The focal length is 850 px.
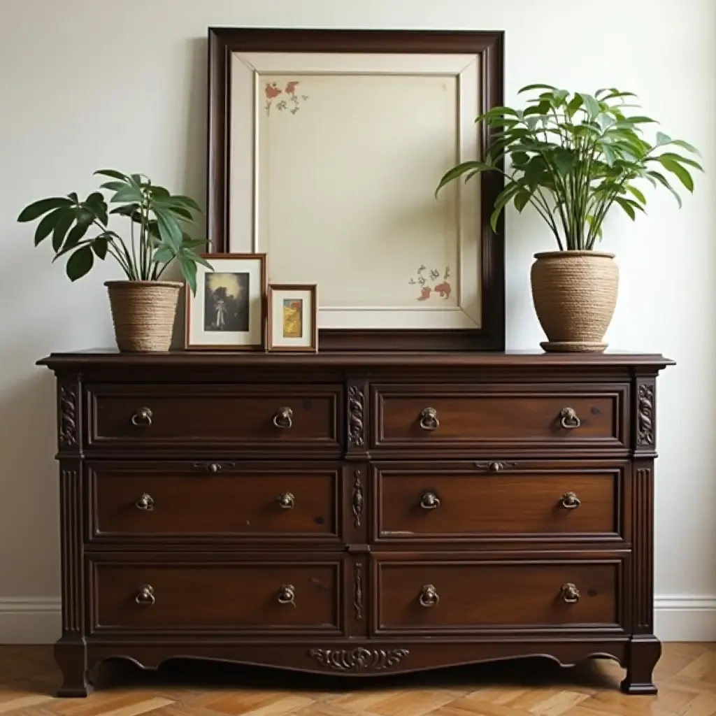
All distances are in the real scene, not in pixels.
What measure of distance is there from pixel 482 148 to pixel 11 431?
1740 mm

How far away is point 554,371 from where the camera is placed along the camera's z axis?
2234mm

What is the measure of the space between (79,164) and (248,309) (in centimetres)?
77

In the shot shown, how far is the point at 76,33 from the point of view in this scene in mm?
2678

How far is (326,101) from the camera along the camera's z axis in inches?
105

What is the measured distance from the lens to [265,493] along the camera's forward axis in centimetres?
225

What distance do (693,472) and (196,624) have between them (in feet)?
5.33

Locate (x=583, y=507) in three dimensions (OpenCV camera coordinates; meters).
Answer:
(0.60, 0.40, 2.27)

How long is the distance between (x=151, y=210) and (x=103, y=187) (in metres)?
0.16

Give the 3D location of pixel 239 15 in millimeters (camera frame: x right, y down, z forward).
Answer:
(-373, -1078, 2678)

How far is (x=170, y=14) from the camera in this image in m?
2.68

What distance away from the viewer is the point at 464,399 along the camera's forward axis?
2.24m

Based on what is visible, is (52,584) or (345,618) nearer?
(345,618)

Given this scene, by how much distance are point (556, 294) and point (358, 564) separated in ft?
3.02

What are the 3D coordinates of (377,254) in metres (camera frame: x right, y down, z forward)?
(0.06, -0.32, 2.67)

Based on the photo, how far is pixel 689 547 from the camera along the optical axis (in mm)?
2758

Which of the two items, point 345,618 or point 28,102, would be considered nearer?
point 345,618

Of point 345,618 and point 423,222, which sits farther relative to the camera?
point 423,222

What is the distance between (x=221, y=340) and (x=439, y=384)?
66 centimetres

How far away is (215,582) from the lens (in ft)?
7.40

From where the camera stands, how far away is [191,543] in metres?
2.25
